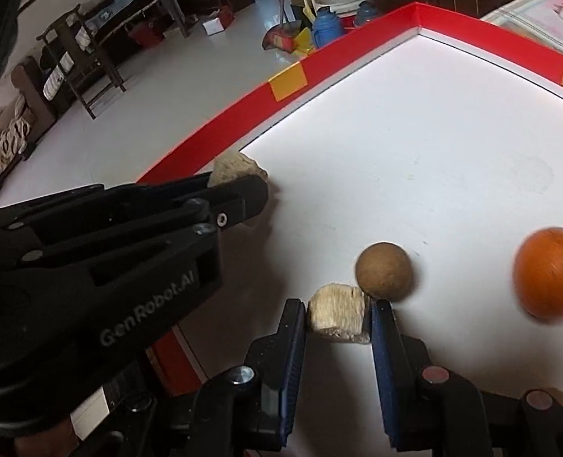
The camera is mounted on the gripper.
Q: camera to the point at (383,194) longer than camera to the point at (84,172)?
A: no
Q: What is the depth value of the point at (449,415)? Roughly is fine.
A: 2 inches
Q: need distance the point at (558,23) to the point at (294,277)
Roughly is fine.
A: 13 inches
Q: Check: the point at (294,277) nearer than 3.8 inches to camera?
A: no
Q: what is distance of the point at (558,23) to the camera
Roughly is fine.
A: 8 inches
